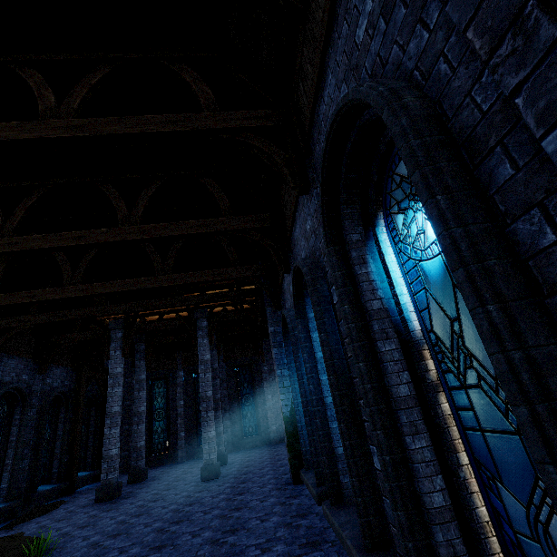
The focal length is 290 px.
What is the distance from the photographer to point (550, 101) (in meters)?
1.08

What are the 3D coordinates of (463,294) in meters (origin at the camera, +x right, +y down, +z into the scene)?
(0.86, 0.07, 1.35)

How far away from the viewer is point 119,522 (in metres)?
8.27

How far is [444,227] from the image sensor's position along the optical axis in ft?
4.71

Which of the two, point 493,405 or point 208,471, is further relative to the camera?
point 208,471

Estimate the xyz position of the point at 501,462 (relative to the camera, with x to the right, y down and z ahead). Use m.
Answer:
(1.60, 1.32, 2.08)

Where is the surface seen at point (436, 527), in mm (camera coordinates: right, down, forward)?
(1227, 1928, 2234)

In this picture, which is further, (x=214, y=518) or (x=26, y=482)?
(x=26, y=482)

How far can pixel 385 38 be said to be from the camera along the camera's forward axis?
2203 mm

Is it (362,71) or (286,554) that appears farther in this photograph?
(286,554)

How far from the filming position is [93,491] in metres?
13.8

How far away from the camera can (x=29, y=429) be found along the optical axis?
12.3 m

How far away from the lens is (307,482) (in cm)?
668

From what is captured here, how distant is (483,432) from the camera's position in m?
2.21

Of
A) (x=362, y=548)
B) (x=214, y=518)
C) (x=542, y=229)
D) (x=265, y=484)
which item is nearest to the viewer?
(x=542, y=229)

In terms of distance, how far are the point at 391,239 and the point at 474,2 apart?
2071mm

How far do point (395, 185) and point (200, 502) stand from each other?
407 inches

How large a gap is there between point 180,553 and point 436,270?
699cm

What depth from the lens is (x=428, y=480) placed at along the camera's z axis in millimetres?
2358

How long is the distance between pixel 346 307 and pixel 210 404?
11772 millimetres

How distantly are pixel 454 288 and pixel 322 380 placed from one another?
372 centimetres

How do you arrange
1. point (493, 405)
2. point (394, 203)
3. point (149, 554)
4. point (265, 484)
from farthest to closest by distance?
point (265, 484) > point (149, 554) > point (394, 203) > point (493, 405)

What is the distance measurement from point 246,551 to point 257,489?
14.0ft
